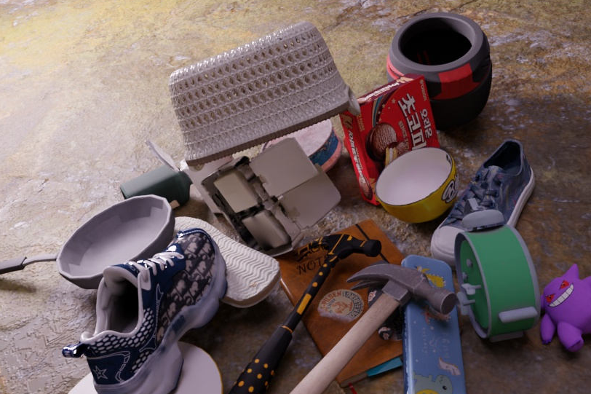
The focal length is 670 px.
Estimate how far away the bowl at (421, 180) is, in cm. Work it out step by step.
Opposite edges: (375, 187), (457, 187)
Real span across the line of sight: about 11.7 cm
Span in the image = 457 - 375 = 82 px
Distance from the camera = focal length * real span / span in the image = 670 * 11.7 / 82 = 95.6 cm
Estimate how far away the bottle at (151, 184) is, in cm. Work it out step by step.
Opposite edges: (121, 184), (190, 198)
Real span across the line of sight: about 11.4 cm
Span in the image = sqrt((190 - 121)^2 + (198 - 184)^2) = 70 px
Distance from the camera = focal length * real span / span in the image = 670 * 11.4 / 70 = 109.1 cm
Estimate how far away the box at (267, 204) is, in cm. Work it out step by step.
Opposite edges: (223, 164), (296, 243)
Real span across the line of sight: about 14.7 cm
Span in the image = sqrt((296 - 223)^2 + (243 - 164)^2) = 108 px
Distance from the camera = focal length * real span / span in the image = 670 * 14.7 / 108 = 91.2 cm
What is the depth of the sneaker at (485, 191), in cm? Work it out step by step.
Opposite edges: (520, 142), (435, 258)
Real span across the line of sight: about 19.4 cm
Span in the image = sqrt((520 - 435)^2 + (258 - 142)^2) = 144 px
Distance from the camera = focal length * real span / span in the image = 670 * 19.4 / 144 = 90.3 cm
